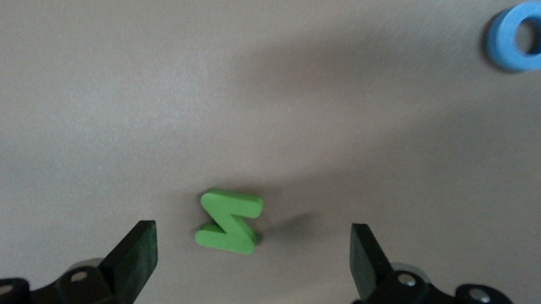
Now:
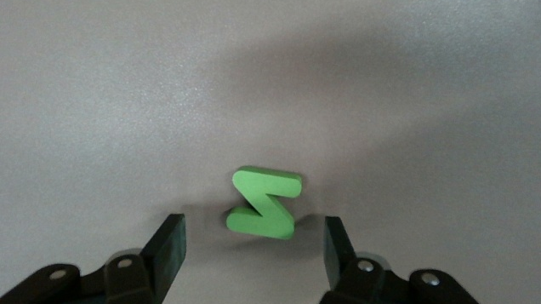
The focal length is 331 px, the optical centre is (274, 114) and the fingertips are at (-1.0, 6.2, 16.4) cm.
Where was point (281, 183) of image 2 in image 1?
[244, 205]
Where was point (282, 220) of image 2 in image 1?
[244, 237]
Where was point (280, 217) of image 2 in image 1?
[242, 235]
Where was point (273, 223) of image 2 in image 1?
[236, 240]
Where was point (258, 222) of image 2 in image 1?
[222, 238]
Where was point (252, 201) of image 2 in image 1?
[218, 220]
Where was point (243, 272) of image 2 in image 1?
[210, 281]
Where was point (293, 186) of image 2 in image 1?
[254, 208]
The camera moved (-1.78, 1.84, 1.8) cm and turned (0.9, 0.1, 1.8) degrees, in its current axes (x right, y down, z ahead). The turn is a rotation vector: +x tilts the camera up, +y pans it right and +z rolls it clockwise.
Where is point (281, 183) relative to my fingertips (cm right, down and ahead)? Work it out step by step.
Match in image 1: (244, 205)
Lens distortion: small
Corrected for the turn = (244, 205) rotated by (-0.9, -0.1, -1.8) degrees = (246, 212)
Parallax in x = 246 − 281 = -35 px
Pixels from centre = 246 − 274 = -28 px
Depth = (focal length × move right − pixels from centre × move ahead) / parallax = (331 × (-1.78) − (-28) × 1.8) / (-35) = (-589.18 − (-50.4)) / (-35) = -538.78 / (-35) = 15.4 cm
Right of the camera = (x − centre x) × depth / focal length = (281 − 274) × 15.4 / 331 = 0.3 cm
Down from the camera = (y − centre y) × depth / focal length = (183 − 114) × 15.4 / 331 = 3.2 cm
From the fingertips = (right, down, depth) − fingertips = (0.3, 3.2, 15.4) − (-1.0, 6.2, 16.4) = (1.3, -3.0, -1.0) cm
Is that point where the fingertips would close? no
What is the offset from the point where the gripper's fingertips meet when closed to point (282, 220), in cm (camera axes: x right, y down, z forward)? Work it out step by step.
Match in image 1: (244, 237)
Lens distortion: small
Corrected for the turn = (244, 237) rotated by (-0.9, -0.1, -1.8) degrees = (247, 244)
Parallax in x = 247 − 282 = -35 px
Pixels from centre = 247 − 274 = -27 px
Depth = (focal length × move right − pixels from centre × move ahead) / parallax = (331 × (-1.78) − (-27) × 1.8) / (-35) = (-589.18 − (-48.6)) / (-35) = -540.58 / (-35) = 15.4 cm
Right of the camera = (x − centre x) × depth / focal length = (282 − 274) × 15.4 / 331 = 0.4 cm
Down from the camera = (y − centre y) × depth / focal length = (220 − 114) × 15.4 / 331 = 4.9 cm
From the fingertips = (right, down, depth) − fingertips = (0.4, 4.9, 15.4) − (-1.0, 6.2, 16.4) = (1.4, -1.3, -1.0) cm
Is that point where the fingertips would close? maybe
